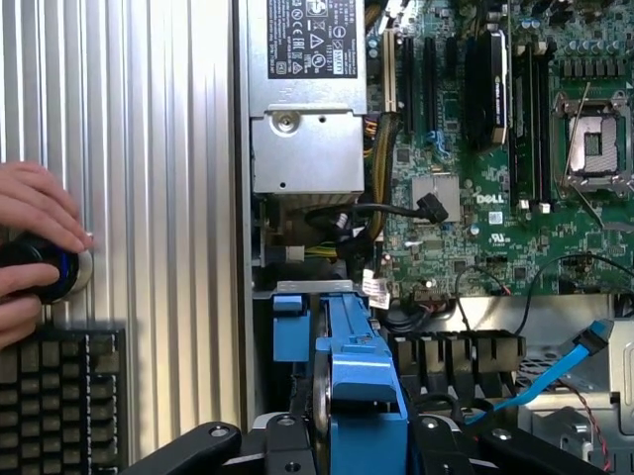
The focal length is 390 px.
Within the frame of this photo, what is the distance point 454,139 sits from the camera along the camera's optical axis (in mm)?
370

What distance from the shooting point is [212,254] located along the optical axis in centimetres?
38.8

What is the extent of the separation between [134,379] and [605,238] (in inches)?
18.99

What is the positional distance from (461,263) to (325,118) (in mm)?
219

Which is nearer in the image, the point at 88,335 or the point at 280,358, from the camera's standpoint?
the point at 280,358

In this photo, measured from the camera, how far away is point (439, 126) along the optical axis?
370 mm

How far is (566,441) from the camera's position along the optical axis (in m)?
0.25

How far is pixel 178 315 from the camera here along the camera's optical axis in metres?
0.39

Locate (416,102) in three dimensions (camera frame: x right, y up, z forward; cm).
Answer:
(9.5, 13.2, 36.6)

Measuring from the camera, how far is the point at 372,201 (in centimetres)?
29.4

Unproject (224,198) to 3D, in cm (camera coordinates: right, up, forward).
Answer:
(-9.2, 4.4, 38.9)

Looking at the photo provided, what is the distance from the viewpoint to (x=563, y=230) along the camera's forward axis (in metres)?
0.37

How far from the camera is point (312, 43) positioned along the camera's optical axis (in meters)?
0.22

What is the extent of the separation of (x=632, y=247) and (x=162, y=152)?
0.47m

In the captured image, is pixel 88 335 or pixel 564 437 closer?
pixel 564 437

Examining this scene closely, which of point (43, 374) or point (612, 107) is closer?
point (43, 374)

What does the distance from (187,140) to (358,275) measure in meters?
0.22
